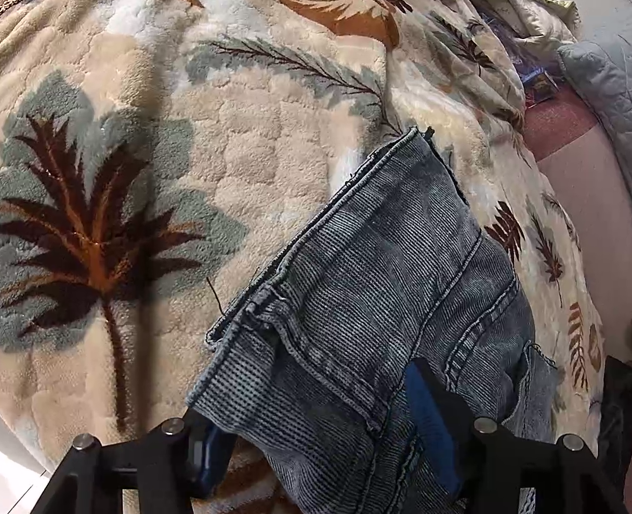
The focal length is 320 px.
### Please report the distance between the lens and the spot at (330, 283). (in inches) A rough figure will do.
around 4 inches

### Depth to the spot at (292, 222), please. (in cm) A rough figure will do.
around 14 centimeters

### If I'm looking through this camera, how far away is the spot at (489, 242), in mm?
around 161 millimeters

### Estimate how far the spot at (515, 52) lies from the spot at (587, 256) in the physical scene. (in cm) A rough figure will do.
around 45 centimeters

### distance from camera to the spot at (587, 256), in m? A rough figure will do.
around 0.51 meters

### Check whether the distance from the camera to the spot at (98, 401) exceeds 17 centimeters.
no

